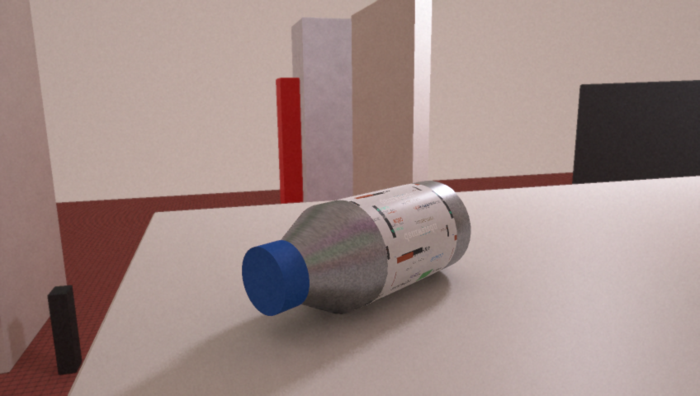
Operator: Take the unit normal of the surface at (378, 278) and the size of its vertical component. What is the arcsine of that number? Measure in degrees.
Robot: 10°.
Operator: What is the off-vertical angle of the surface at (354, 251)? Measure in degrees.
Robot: 21°.
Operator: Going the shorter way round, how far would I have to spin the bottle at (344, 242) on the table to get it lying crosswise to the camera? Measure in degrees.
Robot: 47°.
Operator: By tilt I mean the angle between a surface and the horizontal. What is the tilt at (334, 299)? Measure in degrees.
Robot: 59°.
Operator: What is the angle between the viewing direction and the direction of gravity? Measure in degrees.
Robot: 78°.
